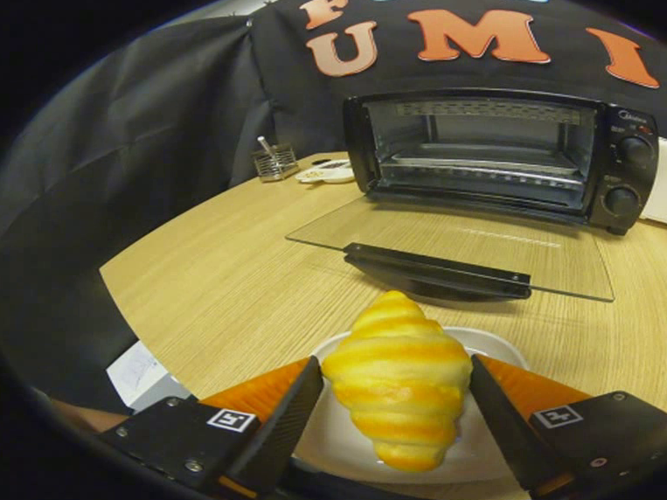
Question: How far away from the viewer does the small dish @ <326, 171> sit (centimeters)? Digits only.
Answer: 63.6

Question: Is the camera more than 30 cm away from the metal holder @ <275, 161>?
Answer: Yes

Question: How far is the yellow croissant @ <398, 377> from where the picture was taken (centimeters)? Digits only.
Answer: 10.4

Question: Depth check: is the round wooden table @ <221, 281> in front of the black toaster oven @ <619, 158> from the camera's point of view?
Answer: No

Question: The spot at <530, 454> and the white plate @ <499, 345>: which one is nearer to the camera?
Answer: spot at <530, 454>

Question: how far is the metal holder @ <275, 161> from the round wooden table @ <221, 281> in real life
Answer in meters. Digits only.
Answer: 0.469

